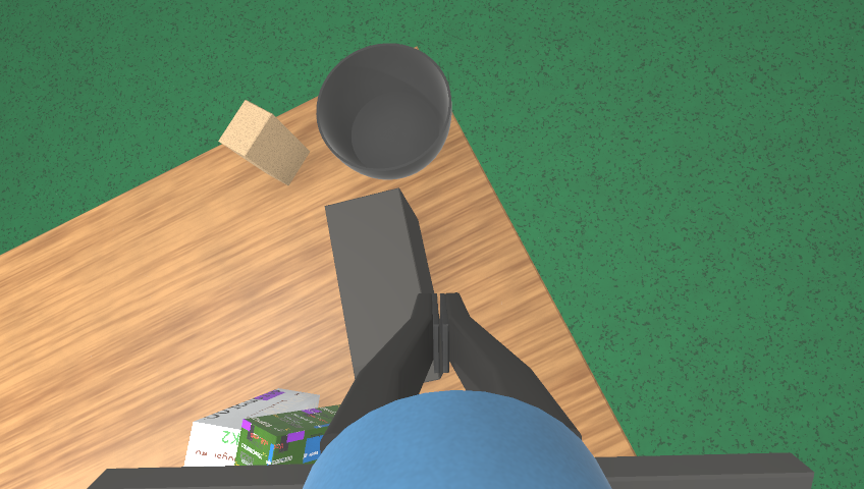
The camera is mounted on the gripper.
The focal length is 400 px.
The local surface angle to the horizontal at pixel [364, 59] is 87°.
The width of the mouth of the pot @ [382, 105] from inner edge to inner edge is 12.4cm.
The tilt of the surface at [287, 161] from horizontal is 90°.
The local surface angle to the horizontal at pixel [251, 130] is 0°.
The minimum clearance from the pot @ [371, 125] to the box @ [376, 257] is 3.4cm.
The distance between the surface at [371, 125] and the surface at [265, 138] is 11.5cm.
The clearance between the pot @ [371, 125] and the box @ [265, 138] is 3.2cm.
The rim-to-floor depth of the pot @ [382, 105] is 5.8cm.
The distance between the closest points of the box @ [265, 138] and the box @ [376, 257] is 10.0cm.
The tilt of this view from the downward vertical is 11°.
